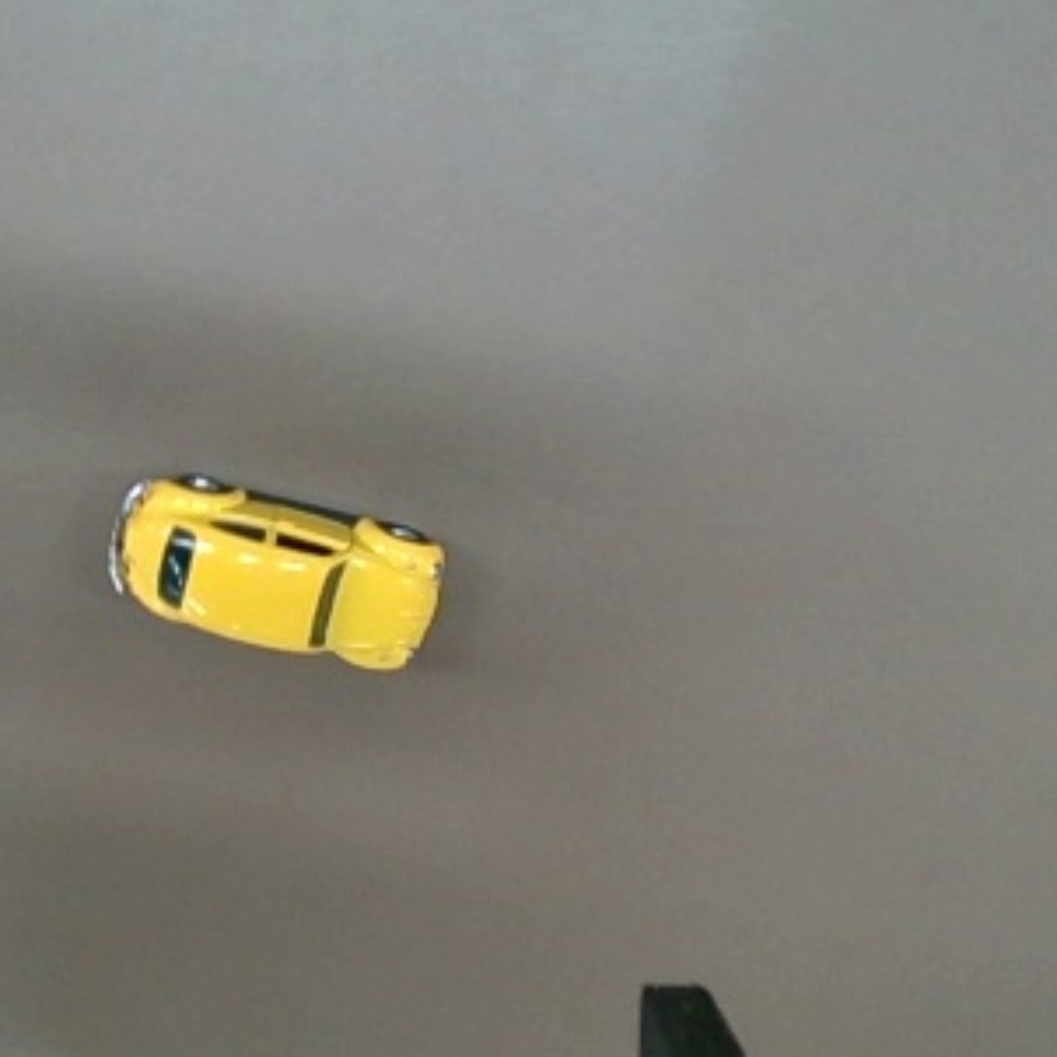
100 mm of clearance, enough for the yellow beetle car?
Yes.
Length of the yellow beetle car?
Along its longest axis, the yellow beetle car measures 109 mm.
